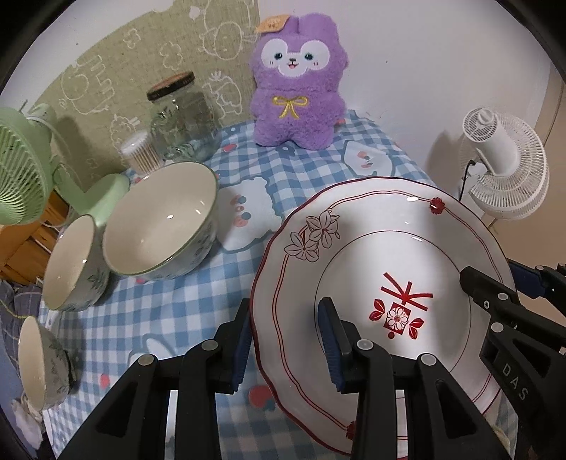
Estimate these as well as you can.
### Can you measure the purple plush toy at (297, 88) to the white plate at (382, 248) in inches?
Roughly 8.6 inches.

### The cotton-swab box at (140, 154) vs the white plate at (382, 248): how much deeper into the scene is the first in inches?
5.1 inches behind.

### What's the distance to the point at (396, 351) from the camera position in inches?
It's 4.3 inches away.

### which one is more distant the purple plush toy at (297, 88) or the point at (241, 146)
Looks like the point at (241, 146).

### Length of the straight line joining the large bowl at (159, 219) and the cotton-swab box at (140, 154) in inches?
~6.6 inches

